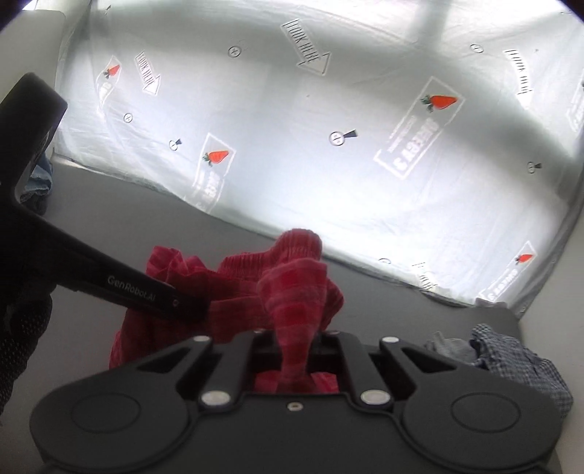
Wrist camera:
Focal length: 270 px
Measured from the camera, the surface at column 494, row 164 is 46.6 centimetres away.
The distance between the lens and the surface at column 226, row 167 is 58.4 centimetres.
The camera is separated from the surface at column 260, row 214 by 64.5 centimetres.
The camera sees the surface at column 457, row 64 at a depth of 38.5 centimetres.
